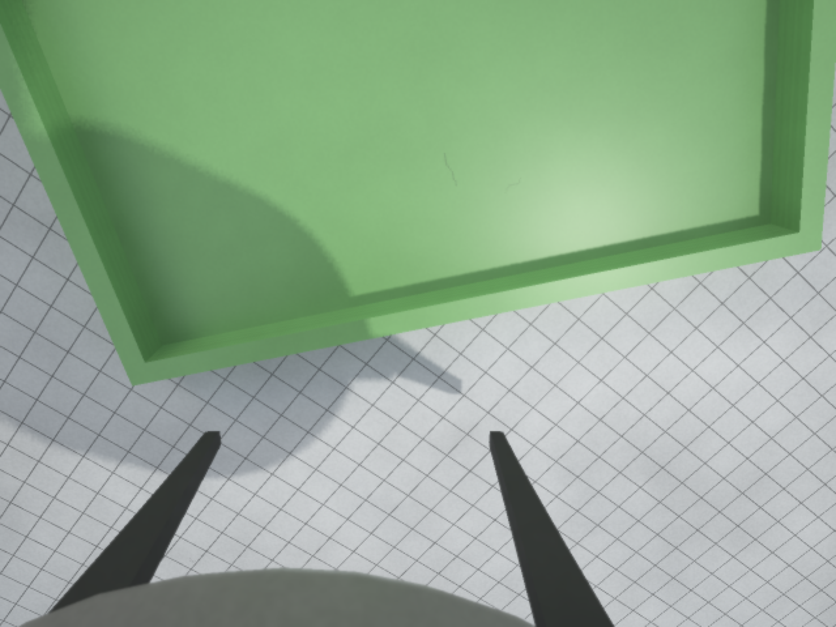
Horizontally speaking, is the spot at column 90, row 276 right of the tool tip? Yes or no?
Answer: No.
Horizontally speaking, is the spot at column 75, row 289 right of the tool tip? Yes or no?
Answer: No.
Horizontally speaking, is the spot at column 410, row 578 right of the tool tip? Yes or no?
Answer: Yes.
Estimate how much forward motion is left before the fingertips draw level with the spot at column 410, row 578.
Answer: About 0.018 m, forward only.
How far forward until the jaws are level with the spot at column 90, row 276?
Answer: Roughly 0.005 m ahead of the tips.
